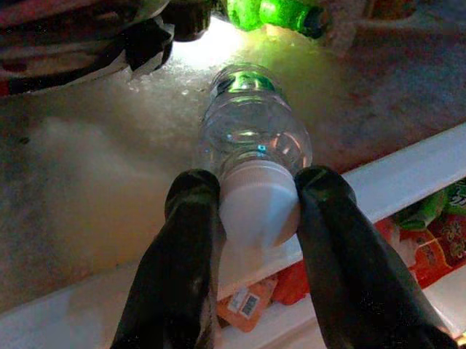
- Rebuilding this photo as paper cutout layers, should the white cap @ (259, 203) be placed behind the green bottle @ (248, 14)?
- no
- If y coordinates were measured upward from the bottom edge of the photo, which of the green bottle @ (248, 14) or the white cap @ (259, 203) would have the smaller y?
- the white cap
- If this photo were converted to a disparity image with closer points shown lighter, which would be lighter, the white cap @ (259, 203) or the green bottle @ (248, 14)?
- the white cap
